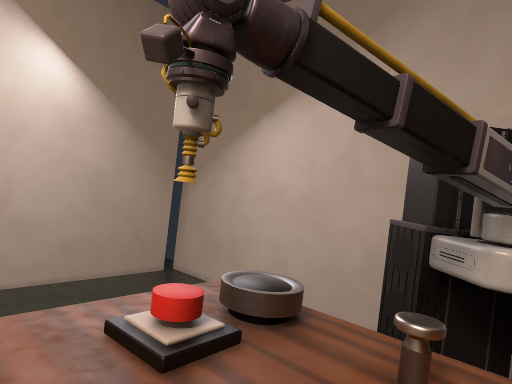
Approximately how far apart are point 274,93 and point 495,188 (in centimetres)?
263.2

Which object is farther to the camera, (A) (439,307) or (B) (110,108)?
(B) (110,108)

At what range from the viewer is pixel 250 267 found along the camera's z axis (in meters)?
3.164

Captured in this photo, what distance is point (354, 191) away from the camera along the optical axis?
2.589 metres

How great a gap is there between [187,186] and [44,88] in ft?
5.210

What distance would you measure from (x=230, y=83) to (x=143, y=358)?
3418mm

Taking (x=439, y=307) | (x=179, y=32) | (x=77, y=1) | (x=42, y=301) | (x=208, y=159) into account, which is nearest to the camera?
(x=179, y=32)

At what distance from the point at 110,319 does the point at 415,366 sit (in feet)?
0.959

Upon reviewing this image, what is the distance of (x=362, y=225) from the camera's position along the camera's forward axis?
253.2 centimetres

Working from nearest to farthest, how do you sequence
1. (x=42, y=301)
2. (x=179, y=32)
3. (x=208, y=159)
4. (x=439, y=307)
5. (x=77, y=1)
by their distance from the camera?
(x=179, y=32) → (x=439, y=307) → (x=42, y=301) → (x=77, y=1) → (x=208, y=159)

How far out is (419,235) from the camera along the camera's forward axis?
966mm

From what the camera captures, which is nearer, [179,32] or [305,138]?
[179,32]

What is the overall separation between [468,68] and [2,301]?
3.415 metres

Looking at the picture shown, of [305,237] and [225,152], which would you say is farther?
[225,152]

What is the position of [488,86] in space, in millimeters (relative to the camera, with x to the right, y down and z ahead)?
(1390, -631, 2101)

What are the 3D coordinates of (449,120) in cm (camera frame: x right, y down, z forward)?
(30.8, -11.4, 55.8)

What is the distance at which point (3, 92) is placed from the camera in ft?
8.272

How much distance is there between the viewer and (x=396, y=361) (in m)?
0.369

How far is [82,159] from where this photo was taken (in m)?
2.989

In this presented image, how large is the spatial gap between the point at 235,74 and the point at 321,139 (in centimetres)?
122.8

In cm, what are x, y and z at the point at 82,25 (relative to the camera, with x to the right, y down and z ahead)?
(-142.6, -136.8, 288.8)

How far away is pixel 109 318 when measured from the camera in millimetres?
392

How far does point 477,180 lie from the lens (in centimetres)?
63.9
